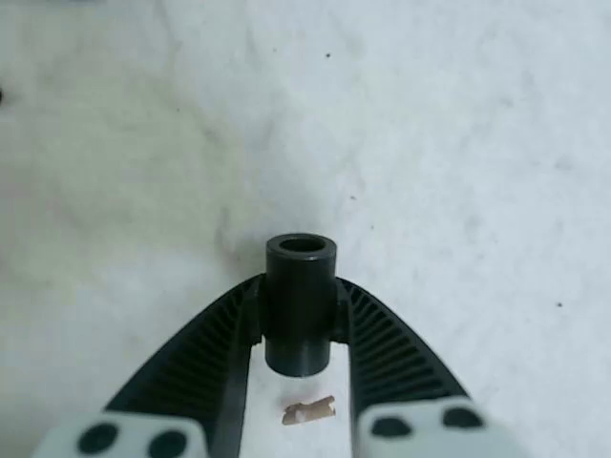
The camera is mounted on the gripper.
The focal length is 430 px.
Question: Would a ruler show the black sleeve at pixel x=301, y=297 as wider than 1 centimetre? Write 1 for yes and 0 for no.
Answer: 1

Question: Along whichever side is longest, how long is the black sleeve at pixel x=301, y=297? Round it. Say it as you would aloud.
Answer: Four centimetres

